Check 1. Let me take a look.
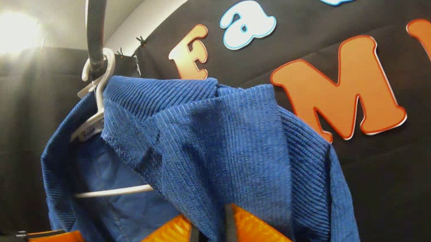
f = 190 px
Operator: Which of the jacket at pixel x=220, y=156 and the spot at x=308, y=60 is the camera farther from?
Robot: spot at x=308, y=60
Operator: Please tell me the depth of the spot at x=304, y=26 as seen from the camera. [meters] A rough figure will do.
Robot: 0.51
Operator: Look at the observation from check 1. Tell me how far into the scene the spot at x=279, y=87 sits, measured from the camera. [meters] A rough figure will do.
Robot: 0.58
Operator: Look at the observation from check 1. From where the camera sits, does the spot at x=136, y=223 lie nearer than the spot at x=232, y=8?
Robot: Yep.
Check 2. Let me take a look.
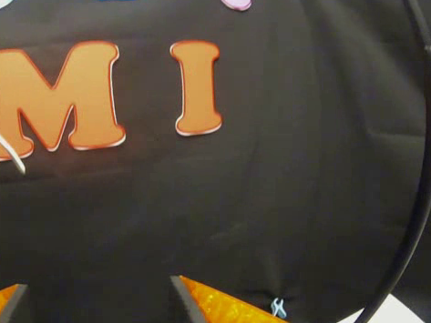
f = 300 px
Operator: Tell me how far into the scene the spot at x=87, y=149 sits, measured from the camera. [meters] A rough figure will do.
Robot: 0.73
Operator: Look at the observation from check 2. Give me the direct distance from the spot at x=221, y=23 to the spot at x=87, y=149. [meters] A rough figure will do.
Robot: 0.64
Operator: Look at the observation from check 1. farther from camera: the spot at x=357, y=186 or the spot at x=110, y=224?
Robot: spot at x=357, y=186
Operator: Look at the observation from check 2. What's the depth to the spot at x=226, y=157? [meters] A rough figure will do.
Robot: 0.97
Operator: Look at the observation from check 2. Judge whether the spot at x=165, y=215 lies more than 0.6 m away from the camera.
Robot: Yep.
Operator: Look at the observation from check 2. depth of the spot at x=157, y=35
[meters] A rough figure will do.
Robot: 0.77
